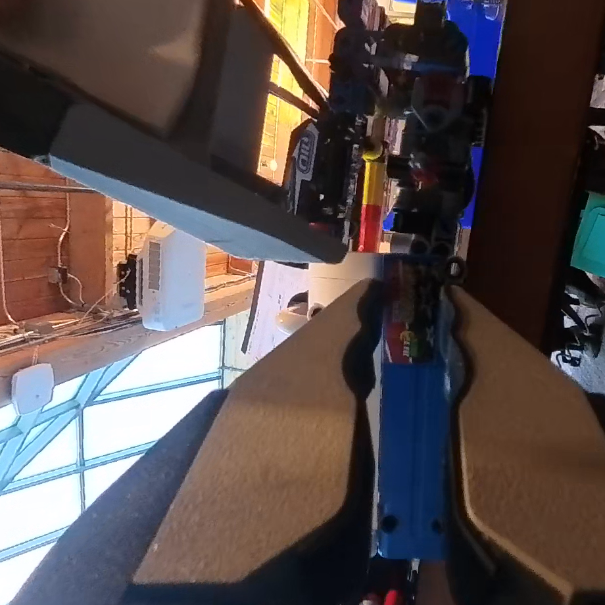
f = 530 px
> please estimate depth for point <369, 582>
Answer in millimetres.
207 mm.
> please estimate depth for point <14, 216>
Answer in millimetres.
3735 mm.
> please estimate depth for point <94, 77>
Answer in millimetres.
131 mm.
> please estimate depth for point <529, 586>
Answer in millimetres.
59 mm.
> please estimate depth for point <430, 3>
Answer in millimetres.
148 mm.
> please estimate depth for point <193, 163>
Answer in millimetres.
129 mm.
